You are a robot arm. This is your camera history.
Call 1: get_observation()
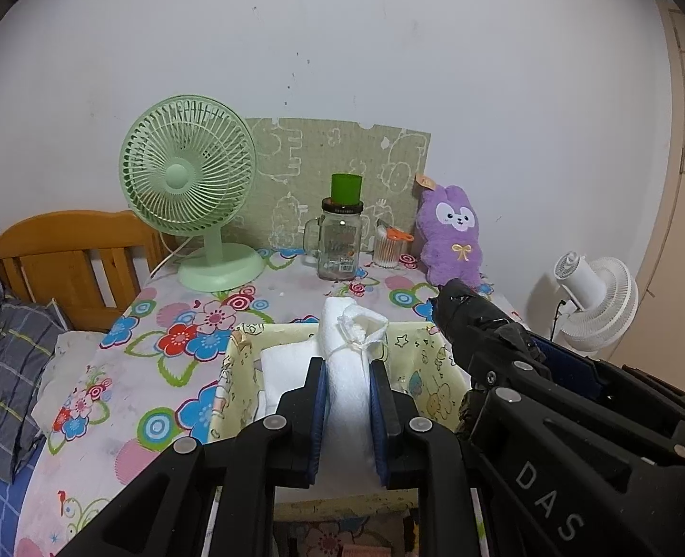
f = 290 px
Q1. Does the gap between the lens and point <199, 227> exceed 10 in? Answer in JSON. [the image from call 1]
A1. {"answer": true}

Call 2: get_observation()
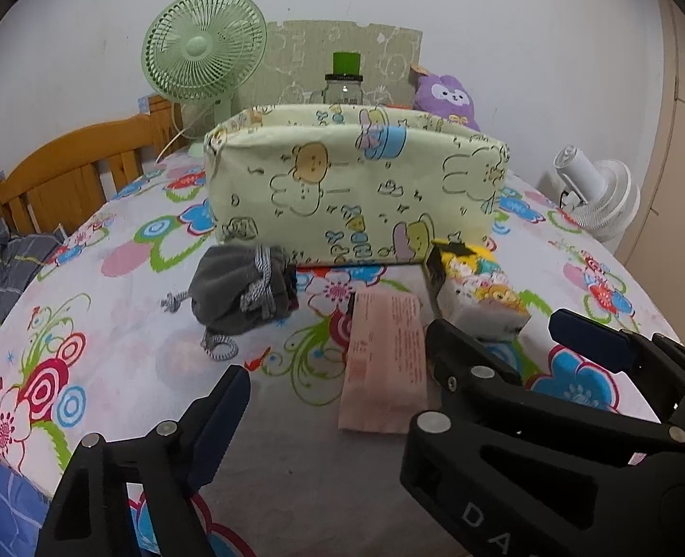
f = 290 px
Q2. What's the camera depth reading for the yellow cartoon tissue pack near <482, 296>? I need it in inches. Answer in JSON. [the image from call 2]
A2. {"answer_in": 5.9}

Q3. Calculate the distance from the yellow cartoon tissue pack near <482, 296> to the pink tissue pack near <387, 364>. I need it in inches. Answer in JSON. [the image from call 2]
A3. {"answer_in": 2.6}

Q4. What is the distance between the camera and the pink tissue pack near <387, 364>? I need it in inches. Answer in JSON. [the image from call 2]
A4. {"answer_in": 5.3}

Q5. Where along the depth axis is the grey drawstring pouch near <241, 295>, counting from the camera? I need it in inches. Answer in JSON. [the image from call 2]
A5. {"answer_in": 5.6}

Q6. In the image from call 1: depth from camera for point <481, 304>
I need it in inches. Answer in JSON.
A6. {"answer_in": 5.1}

